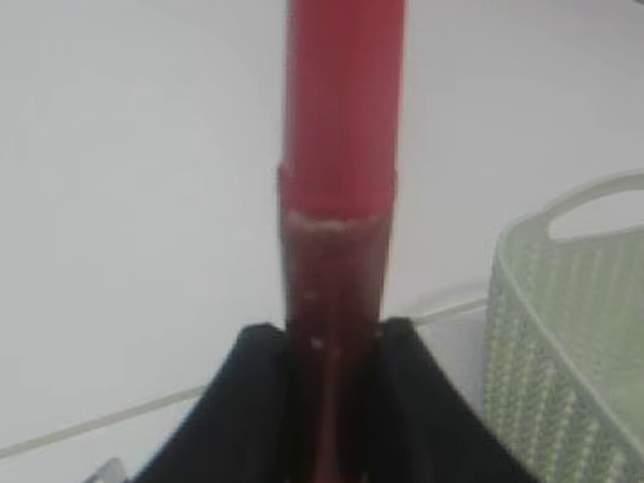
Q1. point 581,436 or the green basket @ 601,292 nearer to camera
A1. point 581,436

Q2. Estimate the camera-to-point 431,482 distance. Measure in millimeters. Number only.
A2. 83

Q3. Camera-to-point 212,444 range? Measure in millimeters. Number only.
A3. 89

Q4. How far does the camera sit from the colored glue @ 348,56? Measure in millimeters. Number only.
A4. 90

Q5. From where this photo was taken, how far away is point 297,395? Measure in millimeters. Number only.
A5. 112

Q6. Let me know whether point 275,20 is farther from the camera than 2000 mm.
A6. no

